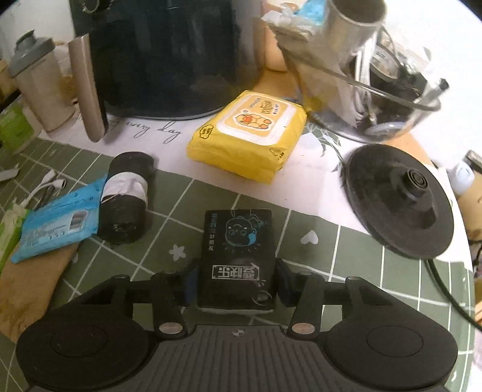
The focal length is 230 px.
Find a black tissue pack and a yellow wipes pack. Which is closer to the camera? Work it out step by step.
Black tissue pack: at (237, 250), depth: about 12.7 cm
Yellow wipes pack: at (248, 140), depth: about 19.6 cm
Depths: 12.7 < 19.6
Closer: black tissue pack
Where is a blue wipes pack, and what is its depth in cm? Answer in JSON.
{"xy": [59, 223], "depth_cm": 15.7}
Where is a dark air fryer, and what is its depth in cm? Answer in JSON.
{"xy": [169, 54], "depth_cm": 19.3}
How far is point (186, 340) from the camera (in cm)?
5.3
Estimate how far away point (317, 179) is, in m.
0.217
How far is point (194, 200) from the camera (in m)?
0.203
